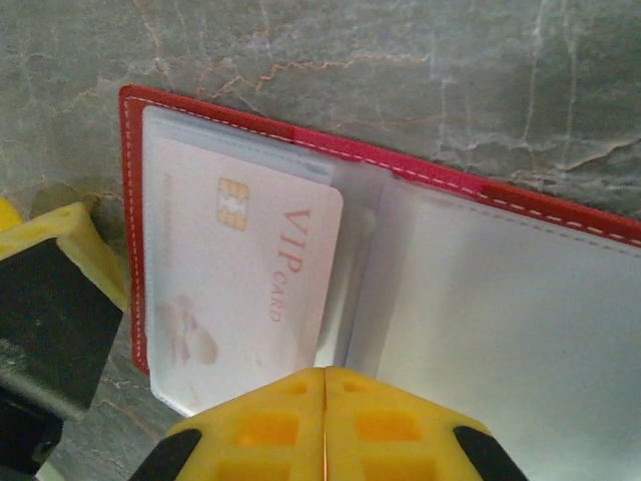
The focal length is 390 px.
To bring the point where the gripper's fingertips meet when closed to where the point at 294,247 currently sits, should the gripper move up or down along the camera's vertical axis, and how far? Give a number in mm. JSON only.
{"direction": "up", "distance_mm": 33}

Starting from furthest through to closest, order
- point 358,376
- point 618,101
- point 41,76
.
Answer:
point 41,76 → point 358,376 → point 618,101

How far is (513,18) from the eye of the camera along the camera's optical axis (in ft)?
0.215

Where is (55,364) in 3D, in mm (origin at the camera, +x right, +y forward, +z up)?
(-78, 112, -37)

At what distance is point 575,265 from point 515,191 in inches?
0.67

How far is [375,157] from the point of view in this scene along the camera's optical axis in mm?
83

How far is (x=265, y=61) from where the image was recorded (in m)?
0.091

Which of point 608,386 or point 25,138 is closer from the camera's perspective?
point 608,386

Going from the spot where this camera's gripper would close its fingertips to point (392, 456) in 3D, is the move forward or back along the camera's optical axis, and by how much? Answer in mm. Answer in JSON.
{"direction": "back", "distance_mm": 35}

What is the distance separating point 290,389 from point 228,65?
78 millimetres

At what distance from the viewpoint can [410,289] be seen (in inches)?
3.40

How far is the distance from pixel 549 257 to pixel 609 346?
0.064ft

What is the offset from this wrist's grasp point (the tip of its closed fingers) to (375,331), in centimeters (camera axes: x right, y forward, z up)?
(1.2, 0.0, 1.3)

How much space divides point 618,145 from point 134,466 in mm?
230

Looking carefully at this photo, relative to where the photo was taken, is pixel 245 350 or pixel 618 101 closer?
pixel 618 101

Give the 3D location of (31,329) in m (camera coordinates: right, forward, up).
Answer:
(-0.079, 0.105, -0.025)

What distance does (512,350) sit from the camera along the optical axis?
0.080m

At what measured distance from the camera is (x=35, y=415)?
0.376ft

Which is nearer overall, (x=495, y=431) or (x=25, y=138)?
(x=495, y=431)

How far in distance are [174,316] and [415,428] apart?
8.2 cm

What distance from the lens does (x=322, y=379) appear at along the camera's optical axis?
82 millimetres

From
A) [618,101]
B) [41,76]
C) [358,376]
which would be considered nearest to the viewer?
[618,101]

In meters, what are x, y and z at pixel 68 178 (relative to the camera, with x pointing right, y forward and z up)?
(-0.098, 0.148, 0.022)

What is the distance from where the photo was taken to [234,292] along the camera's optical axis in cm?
10.6

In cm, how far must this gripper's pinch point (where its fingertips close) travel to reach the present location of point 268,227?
4.0

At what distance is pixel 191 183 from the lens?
0.344ft

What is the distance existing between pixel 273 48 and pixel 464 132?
0.155 ft
